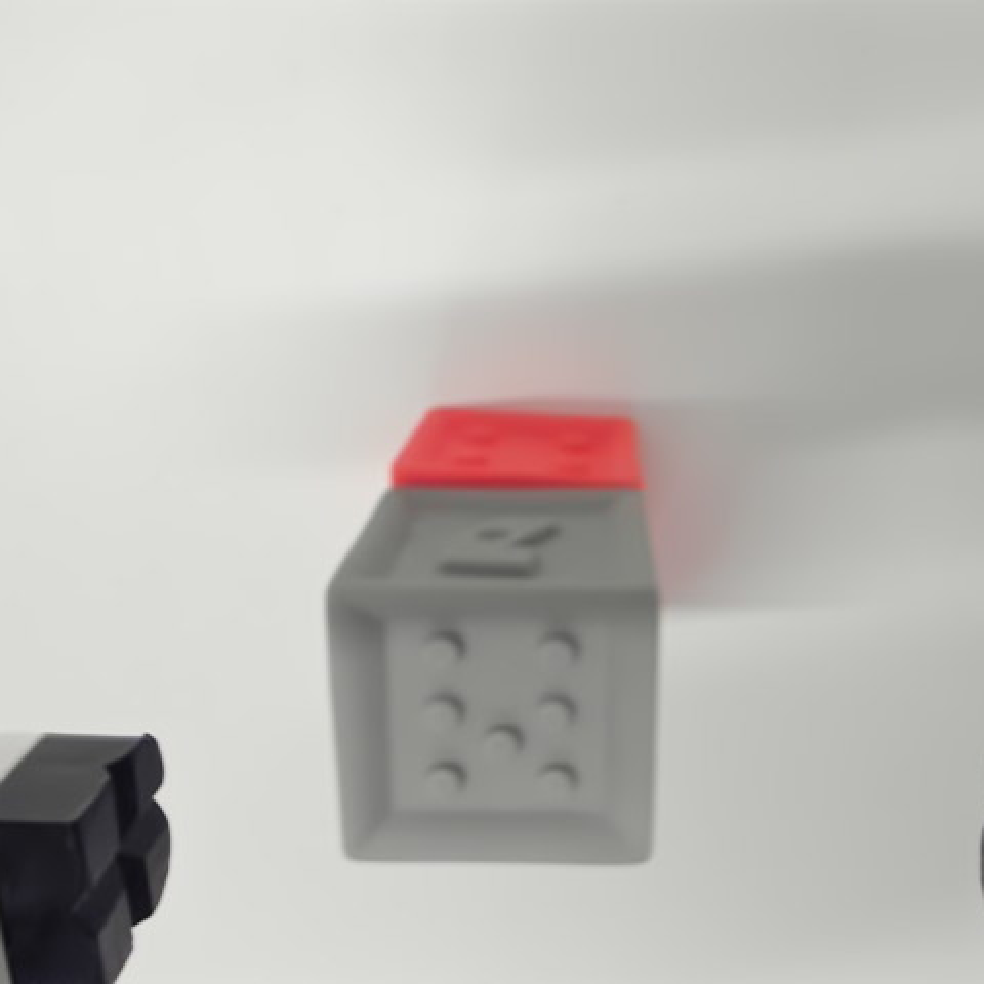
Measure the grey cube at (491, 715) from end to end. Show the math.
Real size ~ 7.3 cm
Opposite edges: (490, 859), (494, 490)
Size in the image = sqrt((494 - 490)**2 + (859 - 490)**2) = 369 px
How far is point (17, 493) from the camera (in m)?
0.276
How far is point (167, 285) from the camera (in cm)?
26.1
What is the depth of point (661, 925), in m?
0.316
